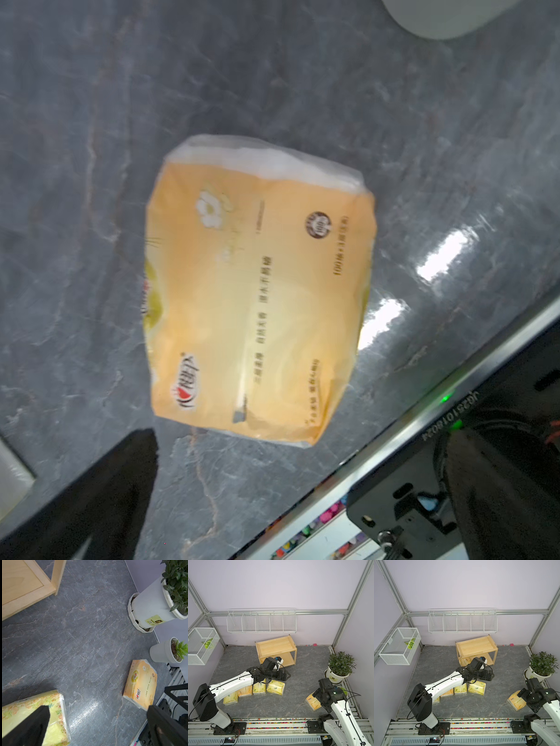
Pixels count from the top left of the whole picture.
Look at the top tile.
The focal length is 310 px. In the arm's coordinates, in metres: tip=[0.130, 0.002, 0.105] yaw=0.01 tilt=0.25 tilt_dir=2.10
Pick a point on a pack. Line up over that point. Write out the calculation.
Pack: at (261, 290)
Where the gripper would land: (323, 355)
Offset right in the image ≈ -0.030 m
Offset up in the image ≈ 0.030 m
Image right, in the arm's axes = (cos(yaw), sin(yaw)) = (cos(0.01), sin(0.01)) = (1.000, 0.010)
Image up, in the arm's axes = (-sin(yaw), cos(yaw)) = (-0.010, 1.000)
Move = offset right × image right + offset up × image up = -0.030 × (1.000, 0.010) + 0.030 × (-0.010, 1.000) = (-0.030, 0.030) m
New position = tip + move = (0.130, 0.002) + (-0.030, 0.030) = (0.100, 0.032) m
Distance to move = √((-0.030)² + 0.030²) = 0.042 m
Lined up to begin with (within 0.02 m)? 0.042 ≥ 0.02, so no
